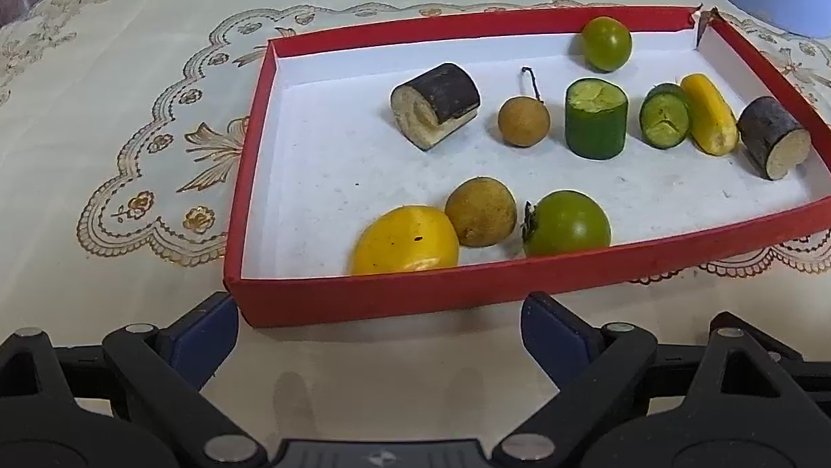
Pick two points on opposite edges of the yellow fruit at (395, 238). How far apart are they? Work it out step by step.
Real span: about 4.0 cm
Opposite edges: (357, 241), (456, 235)
Span in the image = sqrt((456 - 357)^2 + (241 - 235)^2) = 99 px
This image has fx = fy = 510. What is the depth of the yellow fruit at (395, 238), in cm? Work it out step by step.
Distance = focal length * real span / span in the image = 510 * 4.0 / 99 = 20.6 cm
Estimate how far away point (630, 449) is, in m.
0.055
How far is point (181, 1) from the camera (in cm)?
48.8
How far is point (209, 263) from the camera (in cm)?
22.7
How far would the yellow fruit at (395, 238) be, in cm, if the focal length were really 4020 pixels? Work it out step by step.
Distance = focal length * real span / span in the image = 4020 * 4.0 / 99 = 162.4 cm
